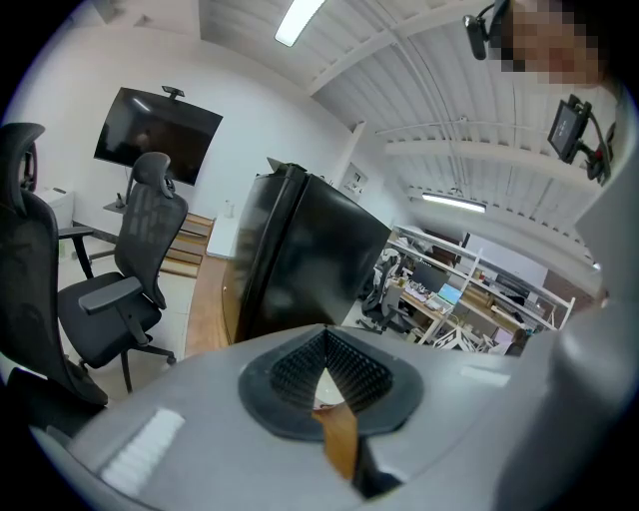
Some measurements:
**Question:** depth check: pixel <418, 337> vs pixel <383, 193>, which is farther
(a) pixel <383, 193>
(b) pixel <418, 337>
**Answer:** a

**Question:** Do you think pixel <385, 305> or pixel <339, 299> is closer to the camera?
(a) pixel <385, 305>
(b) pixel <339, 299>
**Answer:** b

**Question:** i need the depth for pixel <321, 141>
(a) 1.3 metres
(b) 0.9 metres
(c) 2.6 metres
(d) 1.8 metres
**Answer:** d

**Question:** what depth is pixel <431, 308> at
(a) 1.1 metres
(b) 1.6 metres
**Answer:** b

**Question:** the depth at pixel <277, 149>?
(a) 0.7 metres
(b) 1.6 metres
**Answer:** b

